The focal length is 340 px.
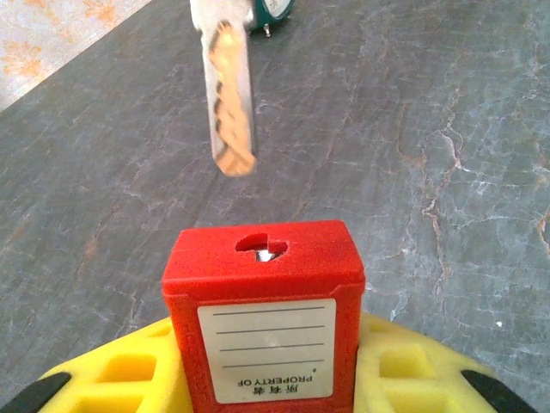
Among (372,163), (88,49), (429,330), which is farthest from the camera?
(88,49)

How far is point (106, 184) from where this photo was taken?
13.29 inches

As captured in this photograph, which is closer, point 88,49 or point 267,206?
point 267,206

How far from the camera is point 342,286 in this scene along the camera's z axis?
0.207 ft

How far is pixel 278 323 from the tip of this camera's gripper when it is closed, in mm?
30

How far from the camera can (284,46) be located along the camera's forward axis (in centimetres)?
39.4

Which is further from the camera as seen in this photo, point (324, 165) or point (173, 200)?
point (173, 200)

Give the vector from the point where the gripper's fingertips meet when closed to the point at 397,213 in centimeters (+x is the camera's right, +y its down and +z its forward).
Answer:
(8.9, -3.0, 14.8)

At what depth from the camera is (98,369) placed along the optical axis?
2.57 inches

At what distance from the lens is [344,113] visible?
31.0 cm

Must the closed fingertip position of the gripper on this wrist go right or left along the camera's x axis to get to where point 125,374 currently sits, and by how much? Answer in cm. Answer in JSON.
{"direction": "left", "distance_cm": 3.3}

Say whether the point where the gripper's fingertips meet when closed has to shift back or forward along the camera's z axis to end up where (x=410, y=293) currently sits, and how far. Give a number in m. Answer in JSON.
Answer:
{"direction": "forward", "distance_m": 0.116}

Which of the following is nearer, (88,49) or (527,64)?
(527,64)

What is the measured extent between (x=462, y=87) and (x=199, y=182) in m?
0.246

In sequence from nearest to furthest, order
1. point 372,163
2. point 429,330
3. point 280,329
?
point 280,329
point 429,330
point 372,163

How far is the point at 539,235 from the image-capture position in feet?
0.685

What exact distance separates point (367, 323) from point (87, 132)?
1.363 ft

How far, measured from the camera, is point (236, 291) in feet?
0.207

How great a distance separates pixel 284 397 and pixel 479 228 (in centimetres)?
20.0

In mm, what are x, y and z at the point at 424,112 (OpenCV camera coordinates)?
(131, -81, 286)

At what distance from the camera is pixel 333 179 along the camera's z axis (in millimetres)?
272

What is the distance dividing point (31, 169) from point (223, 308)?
16.67 inches

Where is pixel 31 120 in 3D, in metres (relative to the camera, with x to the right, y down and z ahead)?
(-0.320, -0.115, 0.448)

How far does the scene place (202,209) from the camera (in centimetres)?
28.9

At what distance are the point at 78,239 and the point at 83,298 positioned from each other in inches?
2.47

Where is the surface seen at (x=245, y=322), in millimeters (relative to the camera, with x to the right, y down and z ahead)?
(-5, 22, 66)

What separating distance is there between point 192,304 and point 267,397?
0.030m
